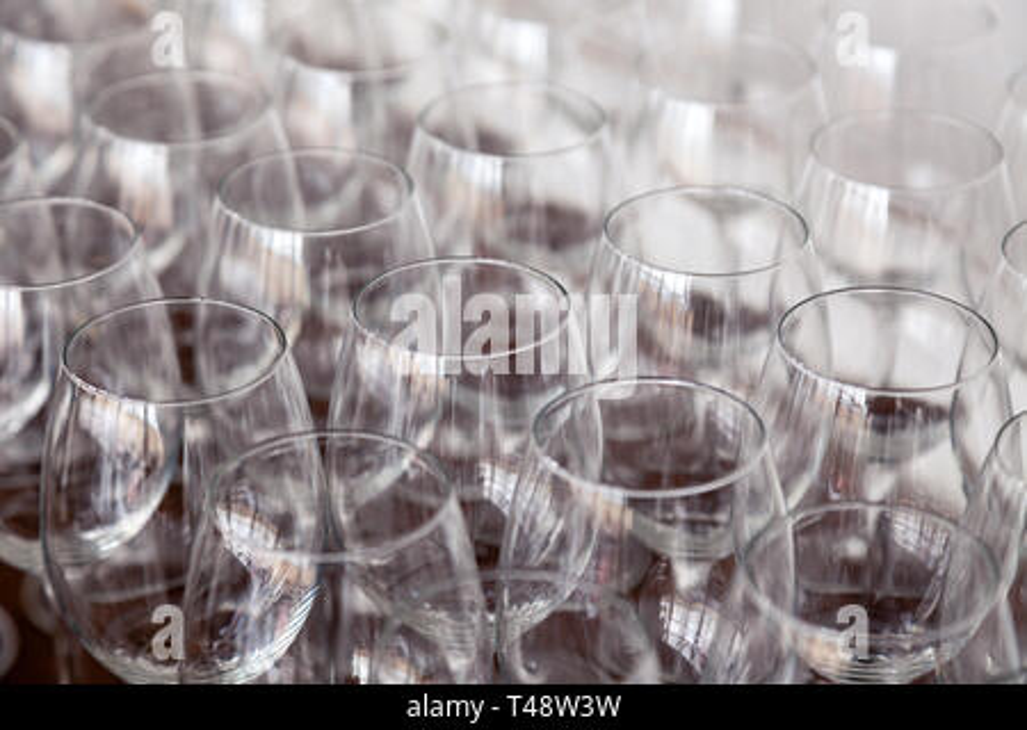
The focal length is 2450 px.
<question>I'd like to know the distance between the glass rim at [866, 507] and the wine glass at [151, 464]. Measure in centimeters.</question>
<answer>About 19.6 cm.</answer>
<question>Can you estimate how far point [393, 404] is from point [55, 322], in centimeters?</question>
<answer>My estimate is 13.5 cm.</answer>
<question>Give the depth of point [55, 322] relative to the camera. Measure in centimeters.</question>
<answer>76.3 cm, roughly.</answer>
